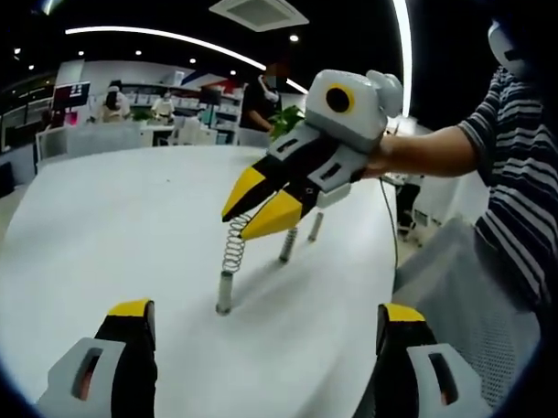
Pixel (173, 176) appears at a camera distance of 516 millimeters.
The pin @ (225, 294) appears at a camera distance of 169 millimeters.
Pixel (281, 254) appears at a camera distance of 287 millimeters.
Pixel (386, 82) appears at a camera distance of 129 millimeters.
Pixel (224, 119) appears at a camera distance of 4733 millimeters.
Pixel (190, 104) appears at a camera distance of 4082 millimeters.
